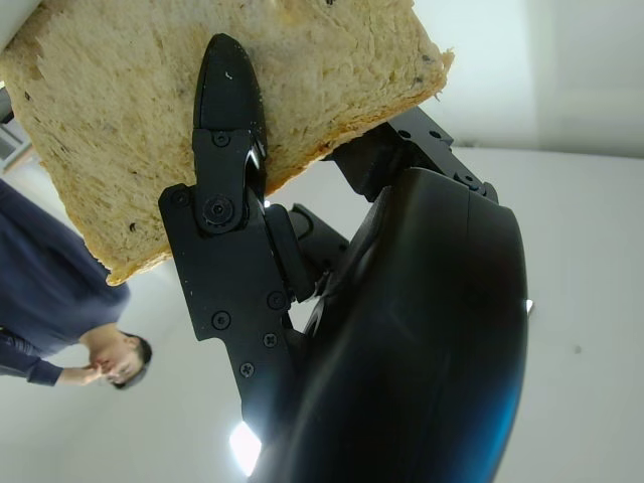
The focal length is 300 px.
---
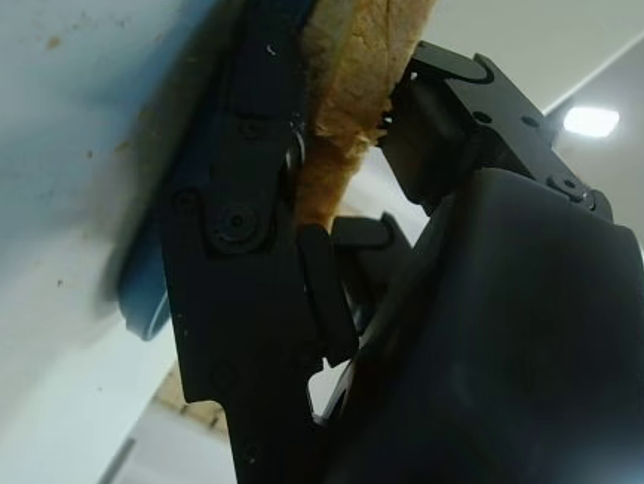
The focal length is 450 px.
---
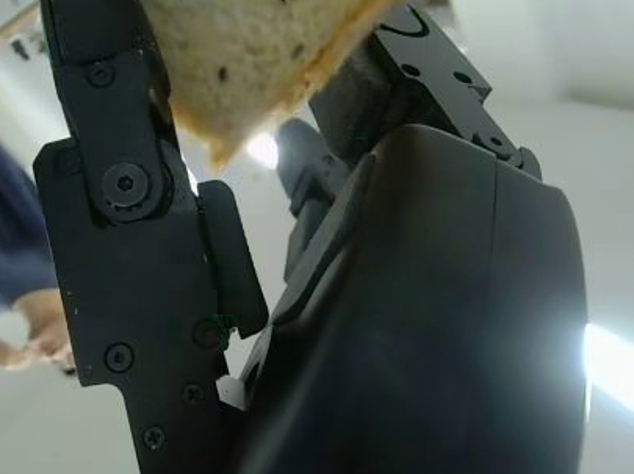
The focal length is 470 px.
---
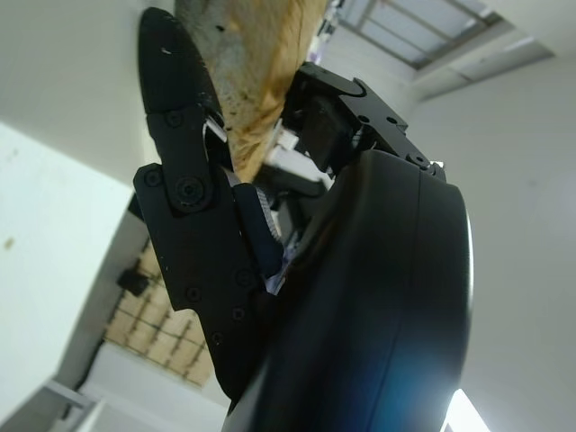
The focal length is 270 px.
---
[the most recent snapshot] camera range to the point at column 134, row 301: 127.7 inches.
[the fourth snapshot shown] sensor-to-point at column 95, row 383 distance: 127.5 inches.
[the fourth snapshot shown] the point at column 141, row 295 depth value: 126.3 inches.
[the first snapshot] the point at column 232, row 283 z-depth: 3.0 inches.
